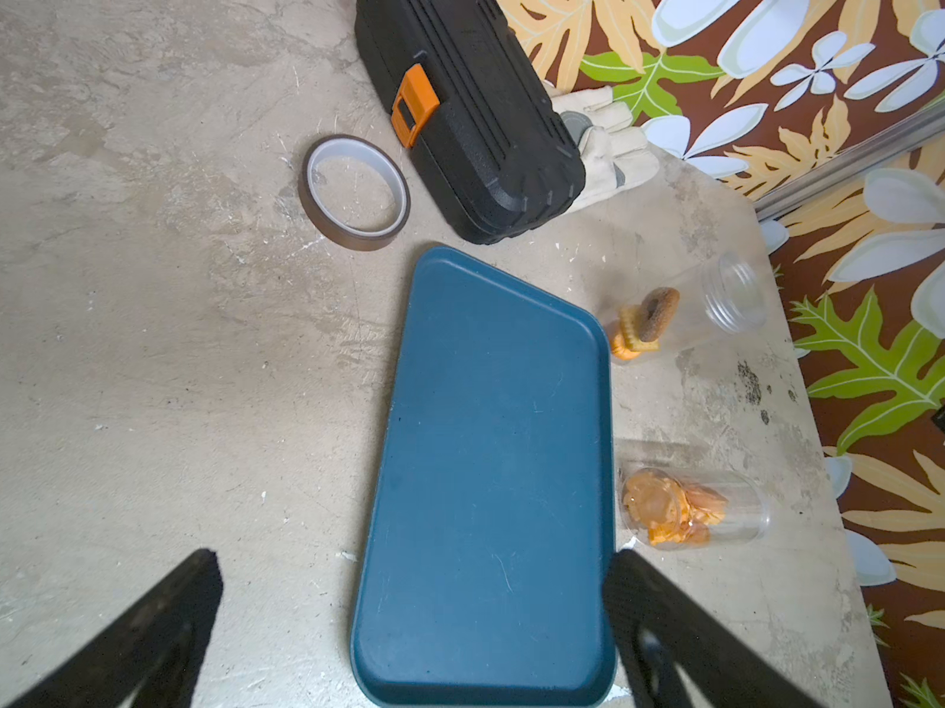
Input: Going by the picture from the wrist, should the gripper shift up or shift down to point at the orange latch?
Output: up
Input: What's the sideways correction so the jaws line up with the tape roll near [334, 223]?
Output: left by 2.3 inches
Input: How far above or below the gripper's pointing line is the tape roll in the wrist camera image?
Output: up by 1.3 inches
Input: How far is the tape roll from where the picture was taken?
Output: 11.8 inches
Input: Robot, how far forward along the tool axis is the cookies from your fingertips?
Output: 11.0 inches
